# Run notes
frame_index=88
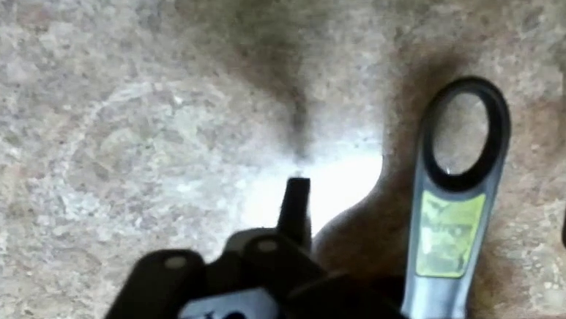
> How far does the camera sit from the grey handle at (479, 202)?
13.6 centimetres
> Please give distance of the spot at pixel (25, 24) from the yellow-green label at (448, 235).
13.4 centimetres
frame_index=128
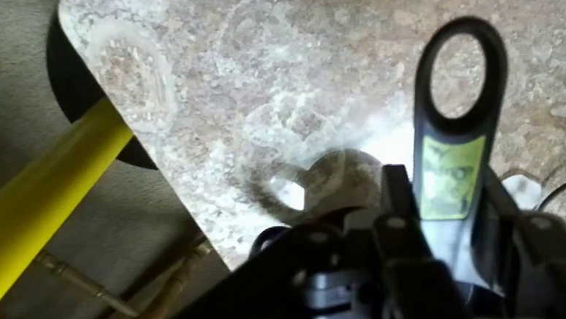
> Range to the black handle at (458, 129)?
13.7 centimetres
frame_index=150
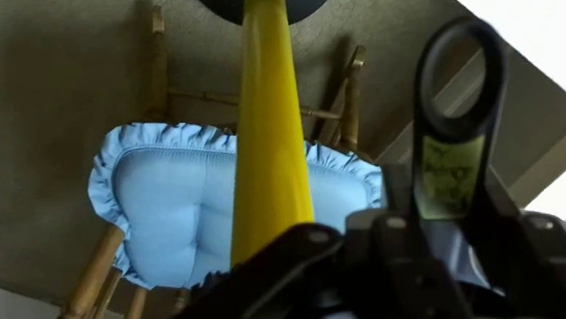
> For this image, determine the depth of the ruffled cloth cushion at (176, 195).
91.2 centimetres
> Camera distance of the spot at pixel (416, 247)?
11.5 centimetres
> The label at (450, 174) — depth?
14.2 centimetres
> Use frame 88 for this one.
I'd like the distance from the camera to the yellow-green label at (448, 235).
14.2 centimetres
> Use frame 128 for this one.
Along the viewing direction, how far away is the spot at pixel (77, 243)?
110.8 centimetres
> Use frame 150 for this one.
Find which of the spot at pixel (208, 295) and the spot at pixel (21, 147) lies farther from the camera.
the spot at pixel (21, 147)
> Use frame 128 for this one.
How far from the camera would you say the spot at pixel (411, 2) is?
32.1 centimetres
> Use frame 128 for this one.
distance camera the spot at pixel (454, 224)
14.9 centimetres
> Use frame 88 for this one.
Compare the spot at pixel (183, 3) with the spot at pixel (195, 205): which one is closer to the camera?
the spot at pixel (183, 3)
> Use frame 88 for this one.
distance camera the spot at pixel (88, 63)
16.7 centimetres
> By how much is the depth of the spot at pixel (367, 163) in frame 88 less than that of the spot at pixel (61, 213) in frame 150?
132.2 centimetres
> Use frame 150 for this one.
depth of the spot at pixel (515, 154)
104.9 centimetres
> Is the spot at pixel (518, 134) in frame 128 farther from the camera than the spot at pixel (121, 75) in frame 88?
yes
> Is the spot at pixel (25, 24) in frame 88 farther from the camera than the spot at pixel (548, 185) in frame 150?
no
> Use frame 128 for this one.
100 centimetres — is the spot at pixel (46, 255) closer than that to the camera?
yes
